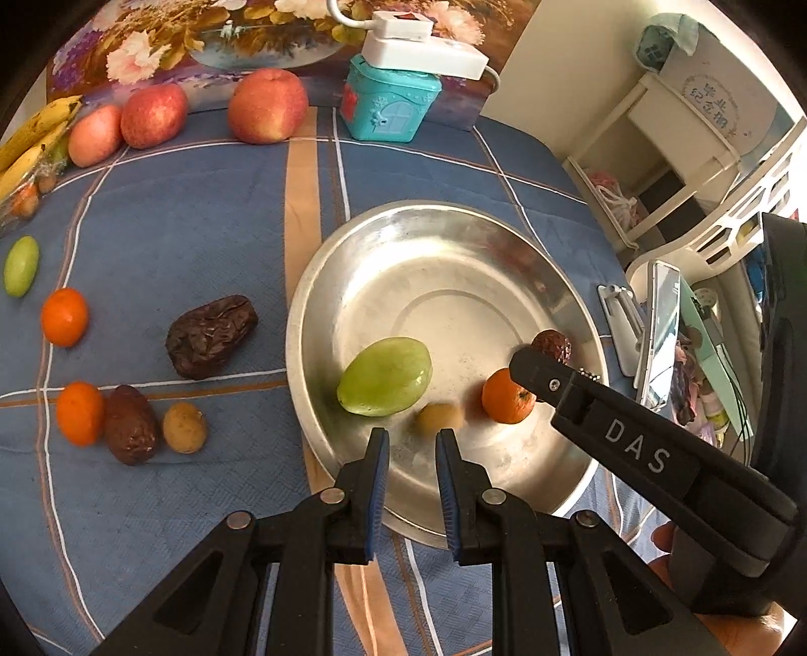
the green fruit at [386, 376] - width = 5 centimeters
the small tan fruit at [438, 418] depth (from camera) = 17 centimeters
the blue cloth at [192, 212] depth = 17 centimeters
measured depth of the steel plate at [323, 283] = 16 centimeters
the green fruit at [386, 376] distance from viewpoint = 15 centimeters
